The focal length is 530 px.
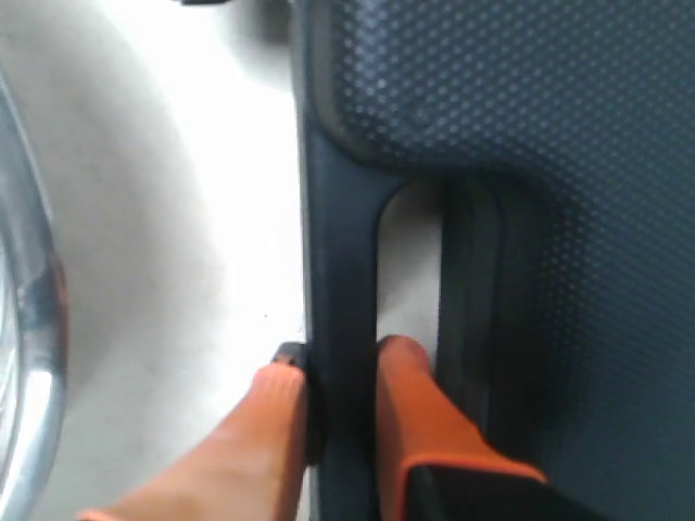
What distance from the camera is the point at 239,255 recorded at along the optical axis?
130mm

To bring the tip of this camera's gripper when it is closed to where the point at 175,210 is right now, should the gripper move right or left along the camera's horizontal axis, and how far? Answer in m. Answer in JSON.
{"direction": "left", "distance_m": 0.039}

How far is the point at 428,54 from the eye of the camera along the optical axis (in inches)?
2.85

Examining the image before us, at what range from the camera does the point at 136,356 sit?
0.133m

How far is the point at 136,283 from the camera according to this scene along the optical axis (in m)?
0.127

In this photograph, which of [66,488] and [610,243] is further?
[66,488]

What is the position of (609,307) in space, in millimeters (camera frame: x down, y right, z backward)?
(13, 47, -95)

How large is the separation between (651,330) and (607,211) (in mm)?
28

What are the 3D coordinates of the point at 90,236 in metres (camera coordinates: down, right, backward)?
(0.000, -0.057, -0.121)

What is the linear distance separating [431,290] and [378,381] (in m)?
0.047

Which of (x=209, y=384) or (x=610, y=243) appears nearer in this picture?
(x=610, y=243)

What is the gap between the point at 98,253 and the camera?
12.3 cm

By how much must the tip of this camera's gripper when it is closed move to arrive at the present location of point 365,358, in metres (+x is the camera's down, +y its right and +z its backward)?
(-0.009, 0.004, 0.022)

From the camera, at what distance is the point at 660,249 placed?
0.092 metres

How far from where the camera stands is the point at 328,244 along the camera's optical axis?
3.51 inches

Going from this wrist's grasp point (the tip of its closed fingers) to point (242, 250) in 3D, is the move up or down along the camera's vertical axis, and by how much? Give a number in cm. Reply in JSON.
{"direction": "up", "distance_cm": 2.8}

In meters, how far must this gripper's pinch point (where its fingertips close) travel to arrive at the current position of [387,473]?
0.030

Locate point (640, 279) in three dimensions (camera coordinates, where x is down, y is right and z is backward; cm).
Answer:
(0.8, 5.1, -9.4)

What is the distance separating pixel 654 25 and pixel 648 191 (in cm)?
2.5

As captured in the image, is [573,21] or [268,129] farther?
[268,129]

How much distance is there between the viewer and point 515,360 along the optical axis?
3.93 inches

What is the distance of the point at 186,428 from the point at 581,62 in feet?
0.410

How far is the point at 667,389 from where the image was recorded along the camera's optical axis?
0.348 feet
